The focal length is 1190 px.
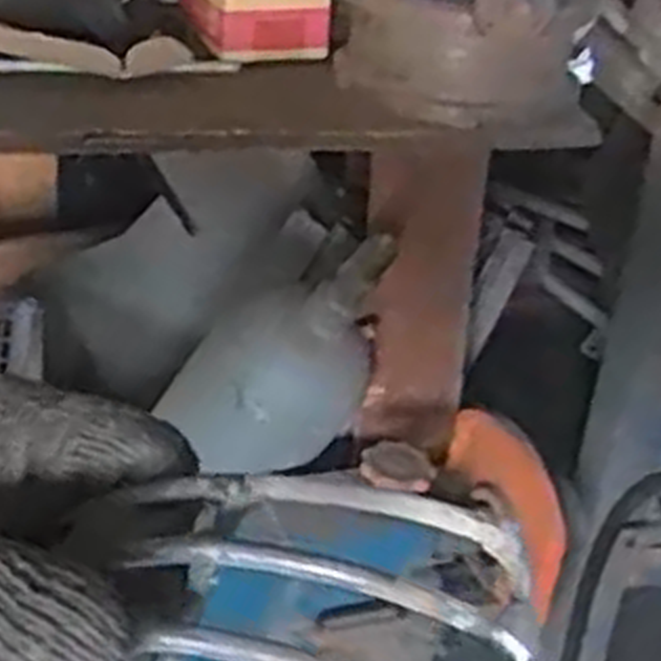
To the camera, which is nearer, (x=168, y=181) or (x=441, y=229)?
(x=441, y=229)

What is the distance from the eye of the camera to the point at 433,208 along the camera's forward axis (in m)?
1.092

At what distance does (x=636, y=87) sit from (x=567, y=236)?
39.2 cm

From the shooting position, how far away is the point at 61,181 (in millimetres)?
2202

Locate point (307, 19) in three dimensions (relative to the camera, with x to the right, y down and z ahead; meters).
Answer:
(-0.021, -0.294, 1.115)

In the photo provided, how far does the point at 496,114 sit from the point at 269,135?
19.2 cm

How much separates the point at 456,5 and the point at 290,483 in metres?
0.785

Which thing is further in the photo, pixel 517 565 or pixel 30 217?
pixel 30 217

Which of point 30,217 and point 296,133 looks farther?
point 30,217

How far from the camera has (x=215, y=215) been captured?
5.286 ft

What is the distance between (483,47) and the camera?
980 mm

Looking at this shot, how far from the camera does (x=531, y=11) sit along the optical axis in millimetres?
964

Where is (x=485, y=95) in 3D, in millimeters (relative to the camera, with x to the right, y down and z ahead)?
(130, -197, 1005)

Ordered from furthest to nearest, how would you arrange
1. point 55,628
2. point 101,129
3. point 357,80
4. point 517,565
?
point 357,80
point 101,129
point 517,565
point 55,628

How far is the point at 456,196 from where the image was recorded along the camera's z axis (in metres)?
1.082

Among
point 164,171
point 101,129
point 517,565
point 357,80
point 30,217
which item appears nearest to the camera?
point 517,565

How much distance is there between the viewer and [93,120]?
0.969 m

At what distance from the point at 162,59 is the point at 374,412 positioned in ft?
1.402

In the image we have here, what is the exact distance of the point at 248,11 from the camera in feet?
3.615

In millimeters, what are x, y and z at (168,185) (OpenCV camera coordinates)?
(-220, -197, 1608)

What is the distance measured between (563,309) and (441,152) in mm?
486

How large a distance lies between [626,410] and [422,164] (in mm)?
303

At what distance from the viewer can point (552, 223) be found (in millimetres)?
1440
